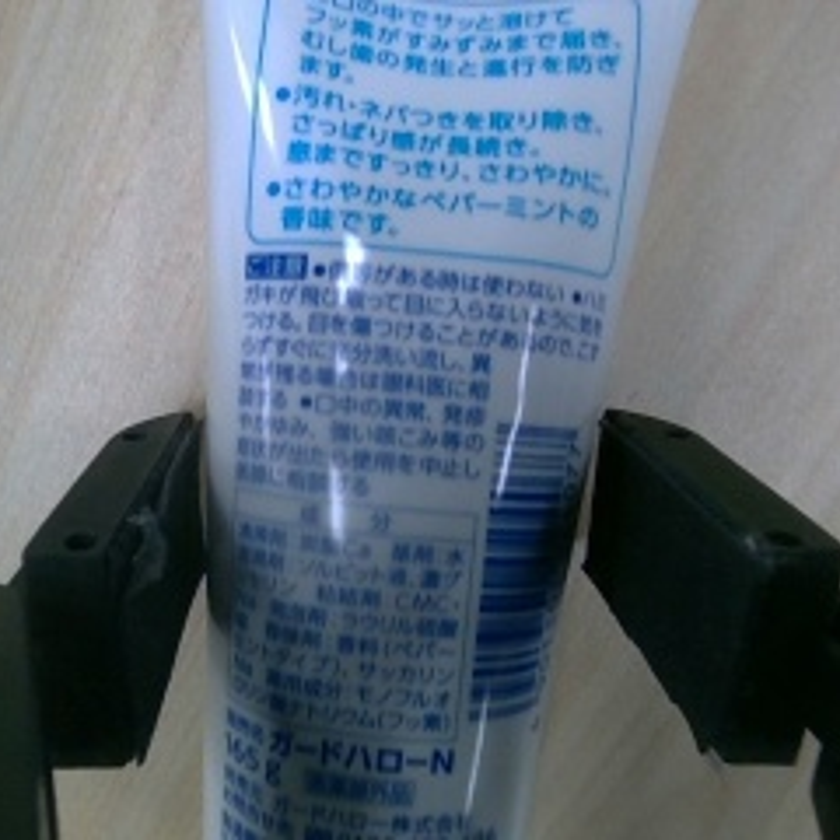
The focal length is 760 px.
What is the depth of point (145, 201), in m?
0.107
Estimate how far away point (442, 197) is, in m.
0.068
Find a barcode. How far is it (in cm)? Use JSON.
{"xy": [540, 460], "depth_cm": 7.2}
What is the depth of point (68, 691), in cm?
6.6
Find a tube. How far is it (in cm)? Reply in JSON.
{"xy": [435, 131], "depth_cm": 6.8}
